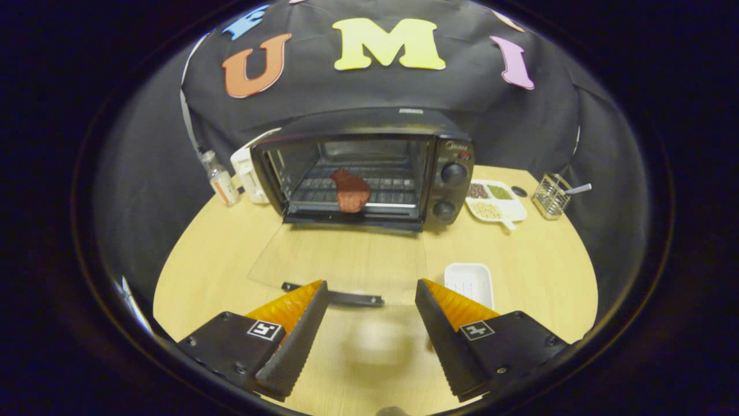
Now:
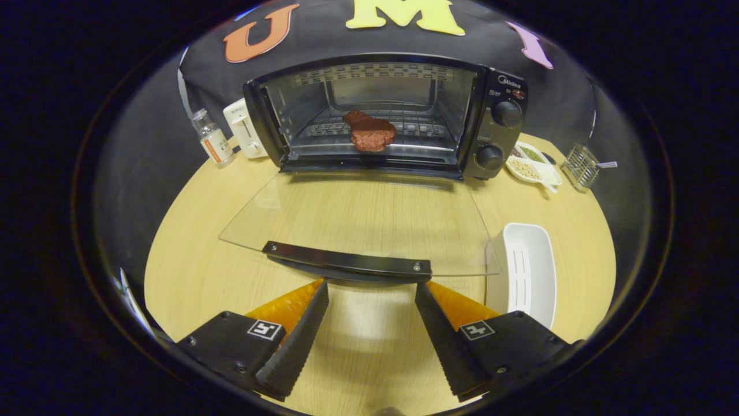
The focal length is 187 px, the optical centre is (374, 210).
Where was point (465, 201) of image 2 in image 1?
[426, 247]
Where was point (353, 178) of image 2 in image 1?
[339, 228]
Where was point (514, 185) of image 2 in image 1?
[475, 226]
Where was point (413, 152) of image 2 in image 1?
[384, 208]
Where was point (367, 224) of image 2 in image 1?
[347, 266]
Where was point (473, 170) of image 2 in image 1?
[432, 221]
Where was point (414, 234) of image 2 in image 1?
[381, 273]
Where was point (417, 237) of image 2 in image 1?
[383, 275]
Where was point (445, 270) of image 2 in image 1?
[402, 299]
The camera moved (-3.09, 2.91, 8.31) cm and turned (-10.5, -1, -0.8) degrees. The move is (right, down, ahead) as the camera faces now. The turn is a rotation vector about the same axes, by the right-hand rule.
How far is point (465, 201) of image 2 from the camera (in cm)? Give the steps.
Same point in image 1: (426, 247)
Lens distortion: too large to triangulate
Depth ≈ 23.9 cm
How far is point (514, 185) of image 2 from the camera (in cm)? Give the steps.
Same point in image 1: (475, 226)
Lens distortion: too large to triangulate
Depth ≈ 25.6 cm
